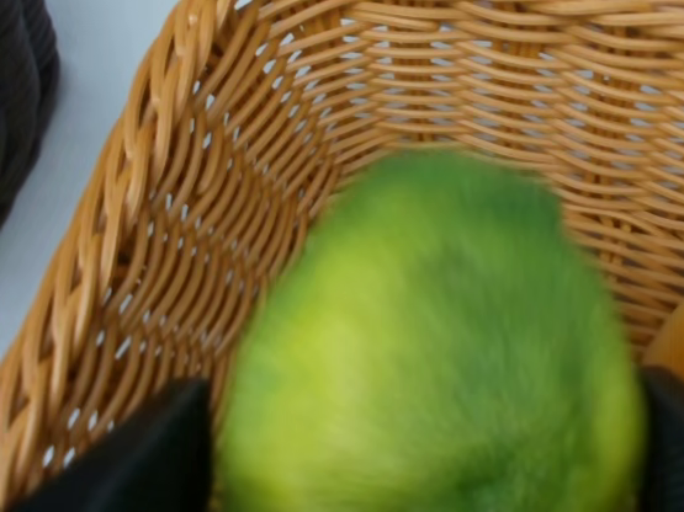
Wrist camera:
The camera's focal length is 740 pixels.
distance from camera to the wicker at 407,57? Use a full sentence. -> The wicker at 407,57 is at a depth of 0.194 metres.
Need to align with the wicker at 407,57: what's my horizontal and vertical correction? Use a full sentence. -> In the plane normal to the approach direction, the tool must move to align with the wicker at 407,57 by 0.000 metres to the left and 0.040 metres up.
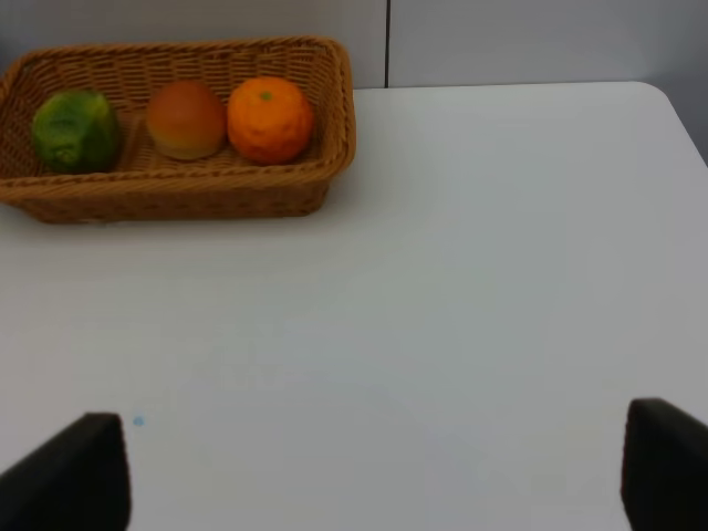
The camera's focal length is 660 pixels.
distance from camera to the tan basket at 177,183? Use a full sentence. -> The tan basket at 177,183 is at a depth of 0.489 metres.
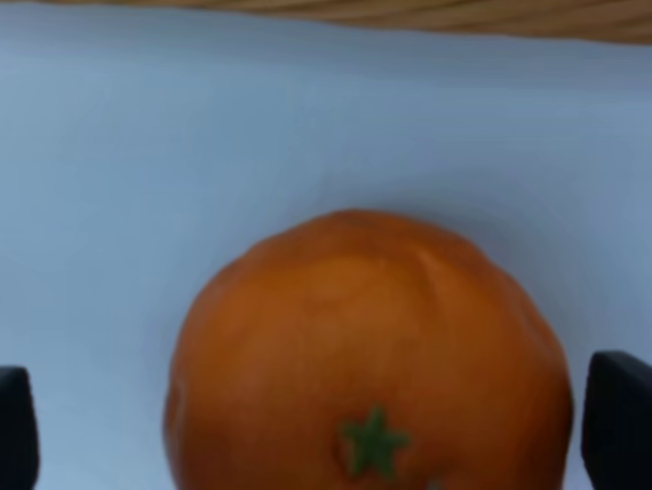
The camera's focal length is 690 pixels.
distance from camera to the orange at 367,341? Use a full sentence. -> The orange at 367,341 is at a depth of 0.109 metres.
